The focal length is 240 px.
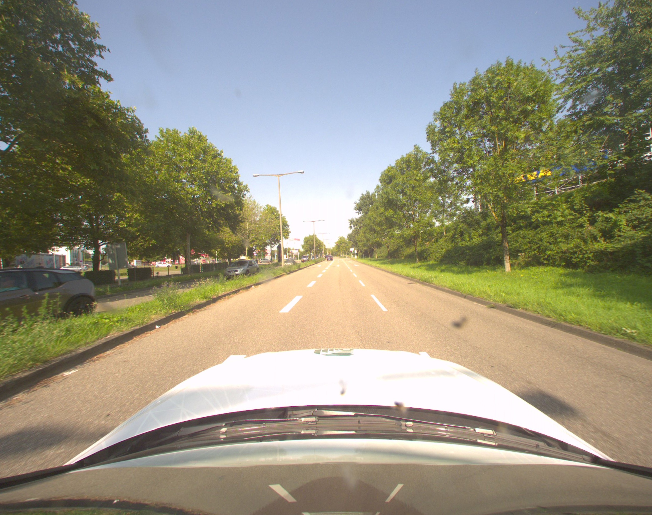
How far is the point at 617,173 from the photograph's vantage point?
1394cm

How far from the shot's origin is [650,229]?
837 centimetres

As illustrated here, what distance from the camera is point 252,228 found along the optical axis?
43914mm

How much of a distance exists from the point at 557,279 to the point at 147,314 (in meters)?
13.6

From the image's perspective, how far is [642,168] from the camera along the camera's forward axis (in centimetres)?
1249

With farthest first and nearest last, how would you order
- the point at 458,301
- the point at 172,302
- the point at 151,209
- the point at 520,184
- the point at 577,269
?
the point at 151,209
the point at 577,269
the point at 520,184
the point at 458,301
the point at 172,302

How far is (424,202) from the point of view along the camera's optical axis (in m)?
24.4

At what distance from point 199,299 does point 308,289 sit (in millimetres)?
4893

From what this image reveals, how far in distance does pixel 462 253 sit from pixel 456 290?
1316 cm

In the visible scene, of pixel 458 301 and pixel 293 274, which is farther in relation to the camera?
pixel 293 274

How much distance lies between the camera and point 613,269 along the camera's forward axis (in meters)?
9.46

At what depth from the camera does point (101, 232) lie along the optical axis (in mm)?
26324

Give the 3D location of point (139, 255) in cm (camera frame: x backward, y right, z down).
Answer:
(-3088, -2421, -2)

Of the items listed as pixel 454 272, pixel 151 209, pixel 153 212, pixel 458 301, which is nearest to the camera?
pixel 458 301

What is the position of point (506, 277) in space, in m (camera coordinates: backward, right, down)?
(-11.50, 8.29, 1.00)

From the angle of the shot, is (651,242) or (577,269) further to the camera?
(577,269)

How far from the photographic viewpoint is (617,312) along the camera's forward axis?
15.2 feet

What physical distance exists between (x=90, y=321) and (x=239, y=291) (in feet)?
20.8

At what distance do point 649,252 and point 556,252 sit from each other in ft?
12.2

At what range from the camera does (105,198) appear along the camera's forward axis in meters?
14.5

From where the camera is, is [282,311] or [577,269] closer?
[282,311]

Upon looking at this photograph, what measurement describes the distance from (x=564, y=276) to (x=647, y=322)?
7.04 meters

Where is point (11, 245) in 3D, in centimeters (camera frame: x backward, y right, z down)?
(-1938, -2532, -80)
